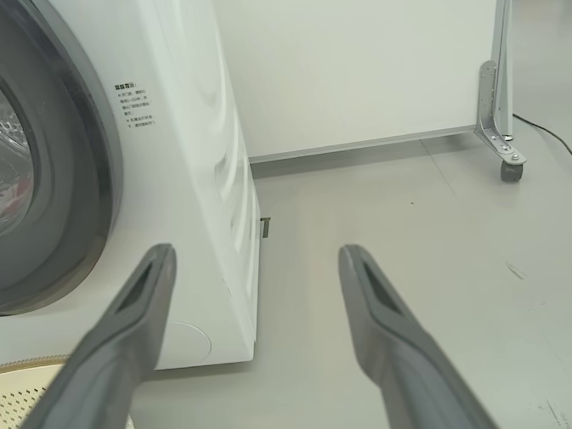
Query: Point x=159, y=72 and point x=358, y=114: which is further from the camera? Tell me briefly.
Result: As for point x=159, y=72 and point x=358, y=114, the farther away is point x=358, y=114.
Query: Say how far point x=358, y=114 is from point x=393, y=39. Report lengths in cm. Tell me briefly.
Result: The real-world distance between point x=358, y=114 and point x=393, y=39 is approximately 16.5 cm.
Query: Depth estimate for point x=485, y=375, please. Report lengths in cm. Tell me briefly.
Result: The camera sees point x=485, y=375 at a depth of 52.9 cm.
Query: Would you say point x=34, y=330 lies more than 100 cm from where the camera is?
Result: No
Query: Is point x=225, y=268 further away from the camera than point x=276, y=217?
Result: No
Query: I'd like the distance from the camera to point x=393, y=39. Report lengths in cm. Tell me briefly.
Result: The distance from the camera to point x=393, y=39 is 89.3 cm.
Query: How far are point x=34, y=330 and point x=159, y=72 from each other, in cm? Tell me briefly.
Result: The estimated distance from point x=159, y=72 to point x=34, y=330 is 41.3 cm.
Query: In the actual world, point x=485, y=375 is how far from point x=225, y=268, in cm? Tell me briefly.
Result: The direct distance between point x=485, y=375 and point x=225, y=268 works out to 35.0 cm.
